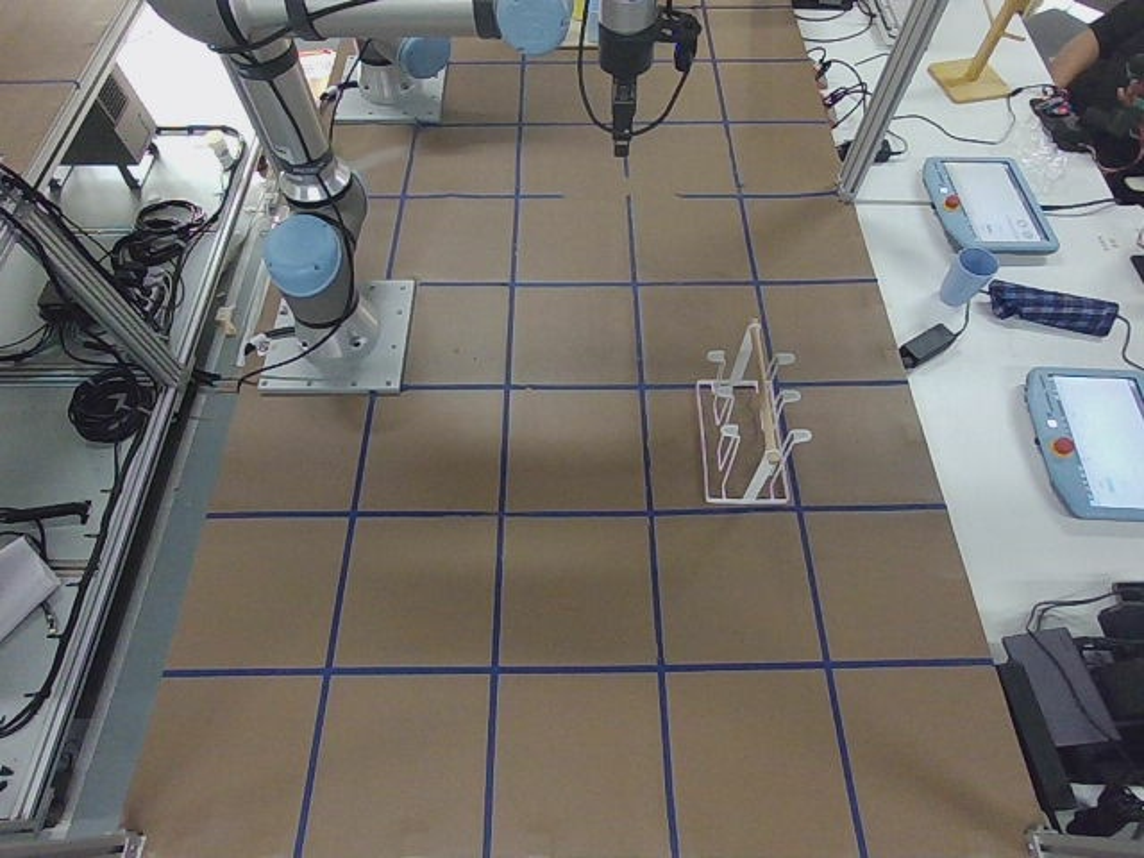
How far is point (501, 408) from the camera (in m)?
1.16
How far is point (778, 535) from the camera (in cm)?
104.0
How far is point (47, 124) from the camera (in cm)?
149.9
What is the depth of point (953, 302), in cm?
135.3
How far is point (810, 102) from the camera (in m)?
1.57
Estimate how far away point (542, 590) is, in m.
1.00
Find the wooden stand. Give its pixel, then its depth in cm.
(962, 81), 171.5 cm
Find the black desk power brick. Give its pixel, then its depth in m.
(932, 340), 1.292 m
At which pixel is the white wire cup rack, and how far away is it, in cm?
(746, 449), 111.5 cm
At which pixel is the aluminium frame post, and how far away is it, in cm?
(917, 36), 110.3 cm
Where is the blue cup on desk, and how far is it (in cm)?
(971, 267), 130.4 cm
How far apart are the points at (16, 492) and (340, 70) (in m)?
1.42
